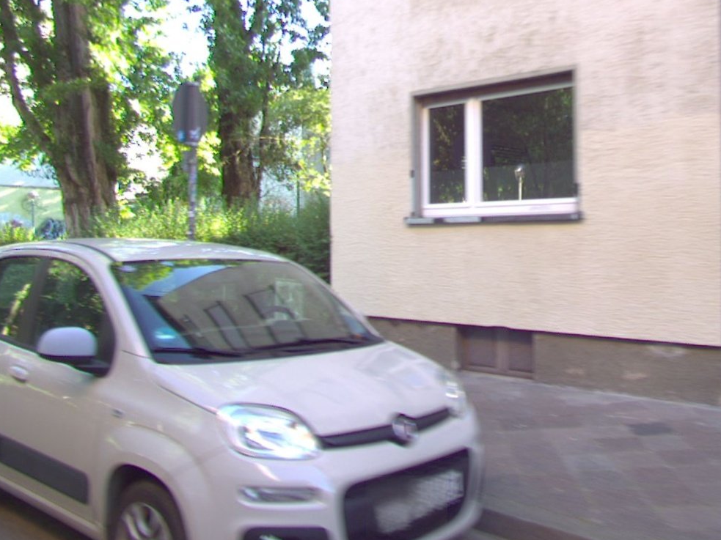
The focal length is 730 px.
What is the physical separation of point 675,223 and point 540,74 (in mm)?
1919

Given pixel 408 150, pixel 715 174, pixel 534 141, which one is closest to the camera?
pixel 715 174

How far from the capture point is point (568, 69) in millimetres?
6332

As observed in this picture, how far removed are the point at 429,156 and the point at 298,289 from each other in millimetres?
4038

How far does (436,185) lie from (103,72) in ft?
29.2

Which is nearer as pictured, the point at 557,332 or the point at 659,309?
the point at 659,309

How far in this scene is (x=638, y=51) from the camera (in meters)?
5.69

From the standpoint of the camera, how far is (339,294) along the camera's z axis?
4289mm

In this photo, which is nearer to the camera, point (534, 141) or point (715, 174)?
point (715, 174)

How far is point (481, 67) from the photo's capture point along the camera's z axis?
22.7 ft

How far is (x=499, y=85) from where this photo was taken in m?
6.92

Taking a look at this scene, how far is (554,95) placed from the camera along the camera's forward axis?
10175 millimetres

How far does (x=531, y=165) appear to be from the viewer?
36.2 feet

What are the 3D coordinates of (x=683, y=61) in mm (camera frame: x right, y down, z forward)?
(2548, -1602, 5407)

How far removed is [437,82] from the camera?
735 centimetres

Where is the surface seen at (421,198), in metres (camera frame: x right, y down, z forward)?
(0.65, -0.73, 7.71)

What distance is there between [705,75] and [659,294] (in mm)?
1735

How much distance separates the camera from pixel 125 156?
667 inches

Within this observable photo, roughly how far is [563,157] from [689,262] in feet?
19.5

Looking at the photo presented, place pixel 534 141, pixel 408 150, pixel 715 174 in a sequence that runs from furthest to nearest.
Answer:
pixel 534 141
pixel 408 150
pixel 715 174

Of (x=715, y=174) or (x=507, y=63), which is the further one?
(x=507, y=63)

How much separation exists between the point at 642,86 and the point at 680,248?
4.39 ft

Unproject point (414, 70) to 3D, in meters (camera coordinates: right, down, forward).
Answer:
(0.57, -2.03, 7.60)
